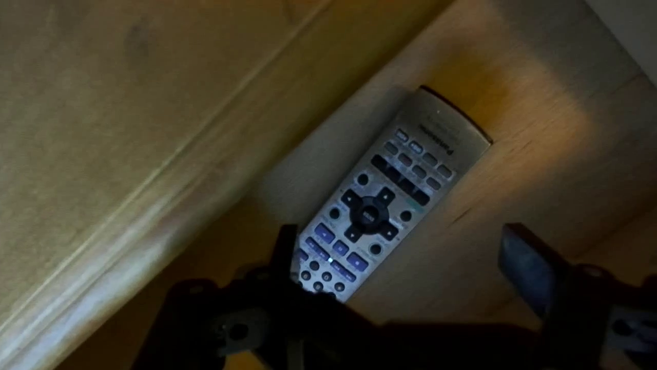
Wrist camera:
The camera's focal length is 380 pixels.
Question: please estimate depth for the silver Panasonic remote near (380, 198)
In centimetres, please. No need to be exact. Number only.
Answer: 22

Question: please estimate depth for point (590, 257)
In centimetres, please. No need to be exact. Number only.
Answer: 22

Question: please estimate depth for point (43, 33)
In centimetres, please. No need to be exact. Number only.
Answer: 9

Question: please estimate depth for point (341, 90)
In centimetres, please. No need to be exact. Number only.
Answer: 9

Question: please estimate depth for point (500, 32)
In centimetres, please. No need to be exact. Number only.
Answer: 22

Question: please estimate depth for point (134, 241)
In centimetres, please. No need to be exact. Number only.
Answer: 10

